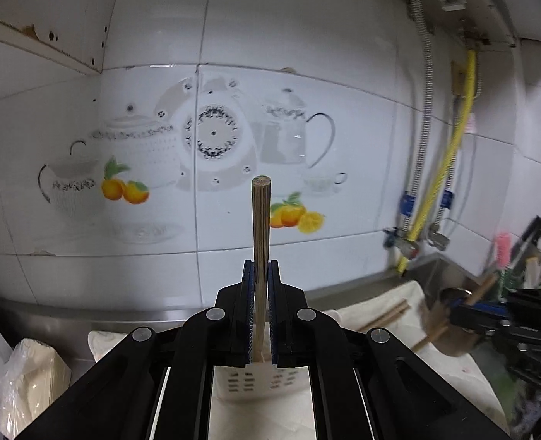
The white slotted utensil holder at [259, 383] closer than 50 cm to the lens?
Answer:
yes
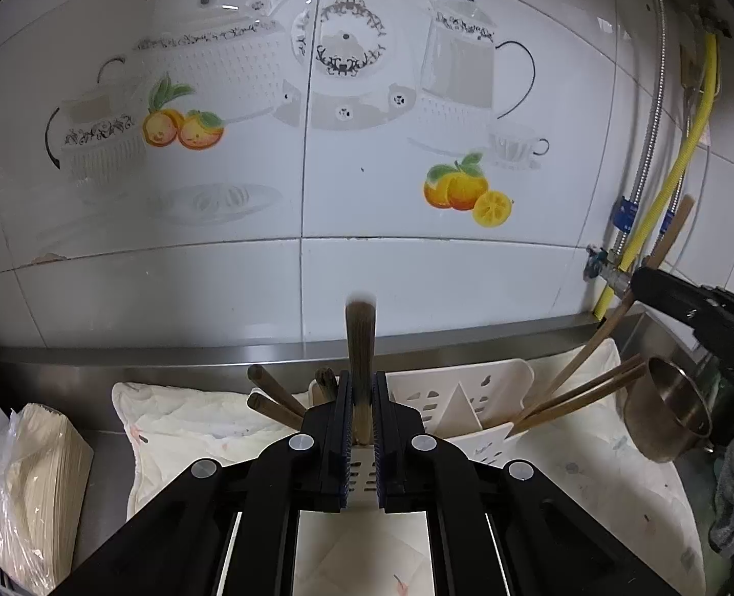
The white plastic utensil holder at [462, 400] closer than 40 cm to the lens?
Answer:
yes
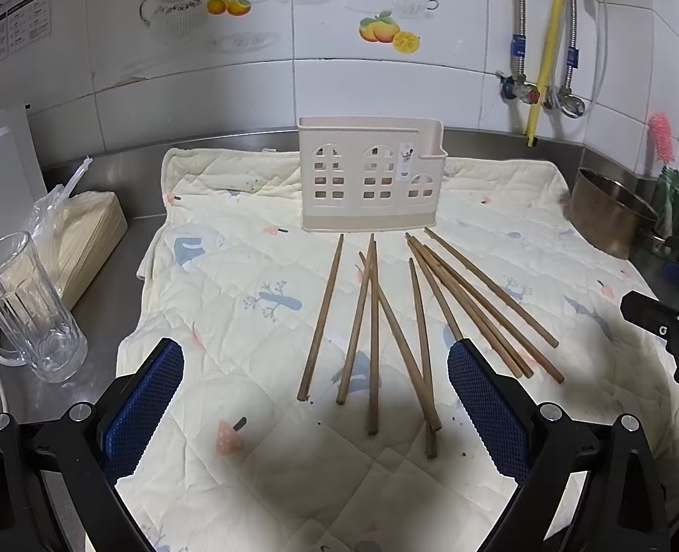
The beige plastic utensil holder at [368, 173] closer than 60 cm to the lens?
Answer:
yes
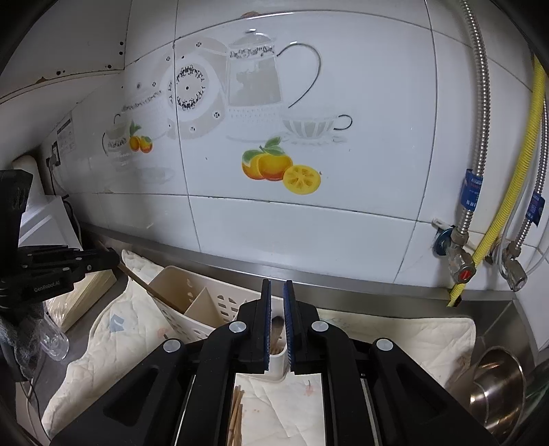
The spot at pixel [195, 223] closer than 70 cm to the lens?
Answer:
yes
